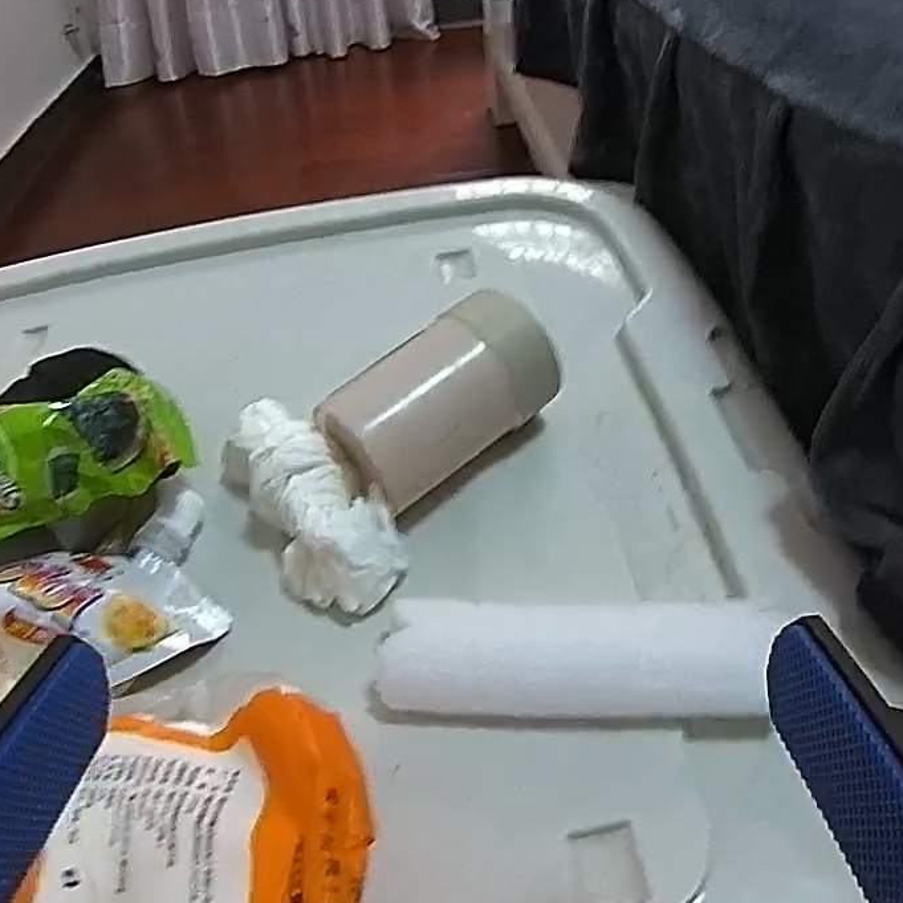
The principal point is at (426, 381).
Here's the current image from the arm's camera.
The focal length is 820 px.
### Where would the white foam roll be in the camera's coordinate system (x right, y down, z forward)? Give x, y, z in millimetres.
(38, 68, 214)

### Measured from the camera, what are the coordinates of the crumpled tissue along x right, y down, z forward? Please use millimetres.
(-35, 32, 250)

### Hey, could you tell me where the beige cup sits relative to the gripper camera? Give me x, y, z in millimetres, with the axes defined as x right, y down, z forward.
(2, -1, 270)

